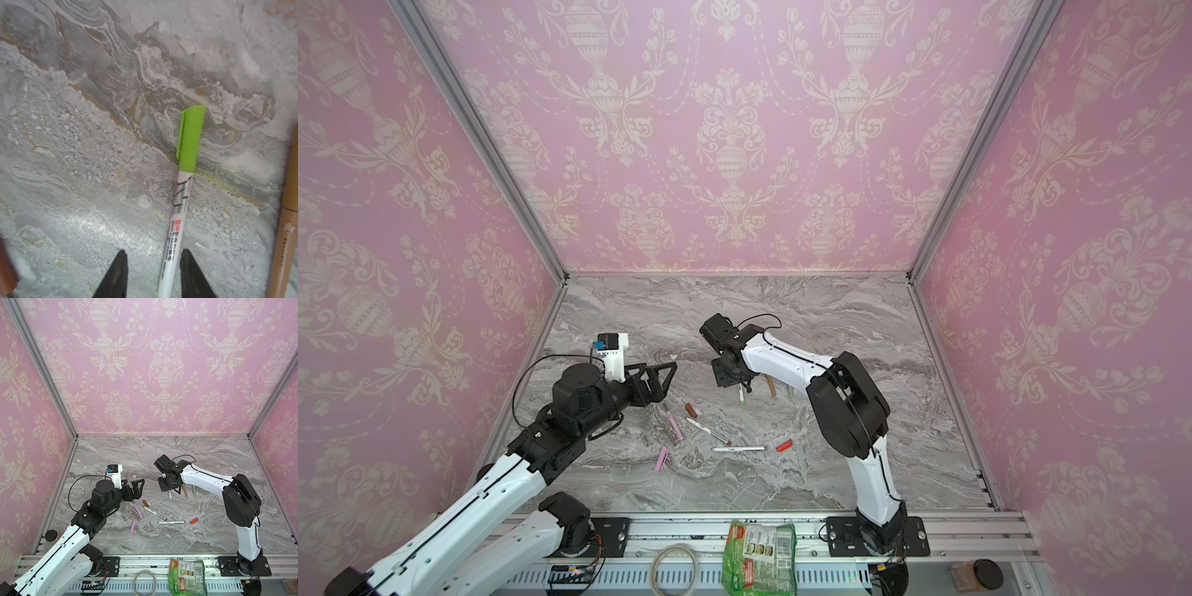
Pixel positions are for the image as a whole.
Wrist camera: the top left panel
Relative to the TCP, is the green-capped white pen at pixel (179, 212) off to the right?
Yes

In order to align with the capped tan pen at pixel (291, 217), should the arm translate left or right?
right

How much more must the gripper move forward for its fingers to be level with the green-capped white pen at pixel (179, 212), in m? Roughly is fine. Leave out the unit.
0.04

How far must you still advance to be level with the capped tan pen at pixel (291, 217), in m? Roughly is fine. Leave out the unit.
0.03

